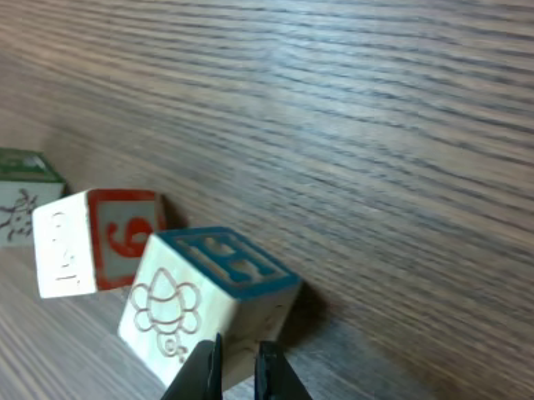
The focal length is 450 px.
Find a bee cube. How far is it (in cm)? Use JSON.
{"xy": [11, 183], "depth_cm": 16.6}
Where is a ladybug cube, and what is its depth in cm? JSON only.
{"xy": [94, 227], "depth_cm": 12.6}
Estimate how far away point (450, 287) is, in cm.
9.4
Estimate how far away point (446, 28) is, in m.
0.095
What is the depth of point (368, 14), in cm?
10.6
